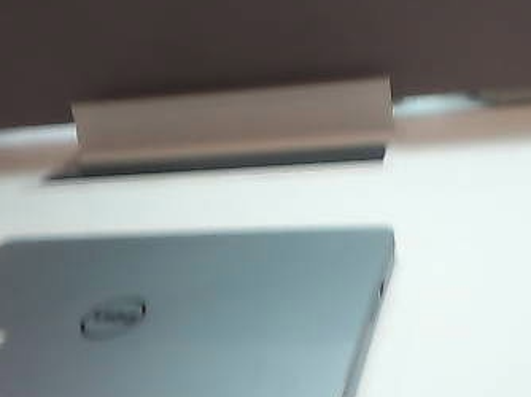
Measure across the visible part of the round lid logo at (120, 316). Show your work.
Actual size ≈ 4.4 cm
Endpoints: (77, 328), (148, 309)
Size in the image = √((148 − 77)² + (328 − 309)²) = 73 px
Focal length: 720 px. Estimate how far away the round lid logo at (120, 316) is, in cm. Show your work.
Depth = focal length × actual size / size in the image = 720 × 4.4 / 73 = 43.4 cm
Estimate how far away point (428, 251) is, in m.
0.516
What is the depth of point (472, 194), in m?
0.591
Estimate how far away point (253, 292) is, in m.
0.458
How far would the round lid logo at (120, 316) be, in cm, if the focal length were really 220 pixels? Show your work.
Depth = focal length × actual size / size in the image = 220 × 4.4 / 73 = 13.3 cm
